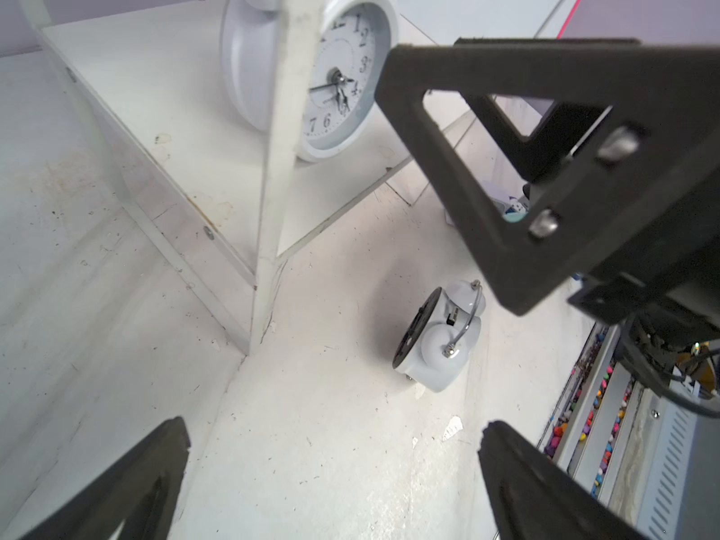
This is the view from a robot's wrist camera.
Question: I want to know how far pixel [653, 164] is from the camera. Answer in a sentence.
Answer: The distance from the camera to pixel [653, 164] is 6.3 cm.

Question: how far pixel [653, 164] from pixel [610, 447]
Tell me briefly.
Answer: Straight-line distance, pixel [653, 164] to pixel [610, 447]: 44.3 cm.

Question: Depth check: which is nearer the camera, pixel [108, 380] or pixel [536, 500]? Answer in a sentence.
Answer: Of the two, pixel [108, 380] and pixel [536, 500], the one nearest the camera is pixel [536, 500].

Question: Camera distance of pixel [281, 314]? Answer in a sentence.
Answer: Pixel [281, 314] sits 30.9 cm from the camera.

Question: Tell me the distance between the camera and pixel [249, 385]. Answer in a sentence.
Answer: The camera is separated from pixel [249, 385] by 27.2 cm.

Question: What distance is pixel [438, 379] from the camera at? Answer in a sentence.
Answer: The z-distance from the camera to pixel [438, 379] is 26.5 cm.

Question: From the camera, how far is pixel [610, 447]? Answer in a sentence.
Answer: Relative to the camera, pixel [610, 447] sits at a depth of 37.6 cm.

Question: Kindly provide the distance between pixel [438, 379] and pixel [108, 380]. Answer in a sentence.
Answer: The segment joining pixel [438, 379] and pixel [108, 380] has a length of 27.7 cm.

